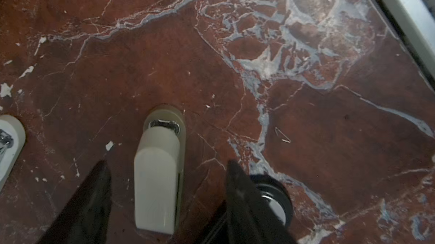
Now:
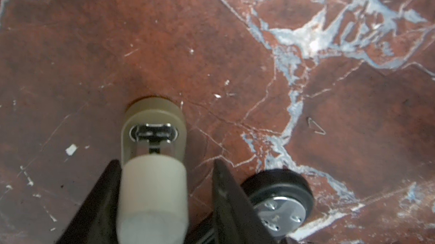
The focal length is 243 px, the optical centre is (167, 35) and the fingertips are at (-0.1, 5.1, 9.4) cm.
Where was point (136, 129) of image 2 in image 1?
[153, 124]
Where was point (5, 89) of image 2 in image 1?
[76, 96]
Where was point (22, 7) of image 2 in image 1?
[94, 44]
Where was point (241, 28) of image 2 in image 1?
[218, 59]
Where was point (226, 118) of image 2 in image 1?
[215, 124]
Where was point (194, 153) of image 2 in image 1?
[194, 154]
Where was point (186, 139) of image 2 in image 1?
[186, 139]
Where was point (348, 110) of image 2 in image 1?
[304, 122]
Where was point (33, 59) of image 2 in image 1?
[95, 76]
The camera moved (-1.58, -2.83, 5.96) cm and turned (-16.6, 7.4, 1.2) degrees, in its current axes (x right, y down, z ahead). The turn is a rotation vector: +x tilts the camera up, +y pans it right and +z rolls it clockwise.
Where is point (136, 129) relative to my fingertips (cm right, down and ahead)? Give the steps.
In image 1: (153, 124)
Lens distortion: small
With the camera's turn undone = (153, 124) rotated by (16.6, -7.4, -1.2) degrees = (124, 51)
Shift in y = 51 − 129 = -78 px
Pixels from centre = 51 − 35 = 16 px
Depth = (focal length × move down − pixels from centre × move ahead) ÷ shift = (243 × (-2.83) − 16 × 5.96) ÷ (-78) = (-687.69 − 95.36) ÷ (-78) = -783.05 ÷ (-78) = 10.0 cm
Right of the camera ≈ -1.3 cm
Down from the camera ≈ 3.7 cm
From the fingertips = (right, down, depth) − fingertips = (-1.3, 3.7, 10.0) − (-0.1, 5.1, 9.4) = (-1.2, -1.4, 0.6) cm
Between the fingers? maybe
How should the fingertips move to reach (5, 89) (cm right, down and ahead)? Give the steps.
In image 1: (76, 96)
Lens distortion: small
With the camera's turn undone = (76, 96) rotated by (16.6, -7.4, -1.2) degrees = (42, 28)
Shift in y = 28 − 89 = -61 px
Pixels from centre = 28 − 35 = -7 px
Depth = (focal length × move down − pixels from centre × move ahead) ÷ shift = (243 × (-2.83) − (-7) × 5.96) ÷ (-61) = (-687.69 − (-41.72)) ÷ (-61) = -645.97 ÷ (-61) = 10.6 cm
Right of the camera ≈ -7.1 cm
Down from the camera ≈ 2.2 cm
From the fingertips = (right, down, depth) − fingertips = (-7.1, 2.2, 10.6) − (-0.1, 5.1, 9.4) = (-7.0, -2.9, 1.2) cm
Between the fingers? no
